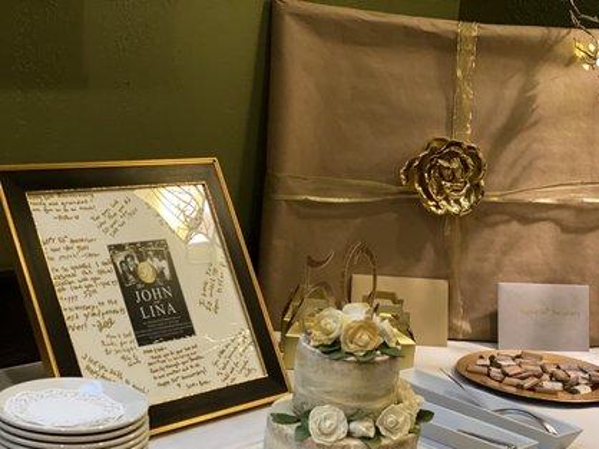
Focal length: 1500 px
Test: the white card at pixel column 543, row 316 width greater than 0.8 feet? Write 1 for yes and 0 for no.
=> 0
I want to know how far the wooden serving tray at pixel column 545, row 396 is from the camera. Answer in feet. Roughly is fine. Don't use digits.
=> Nine feet.
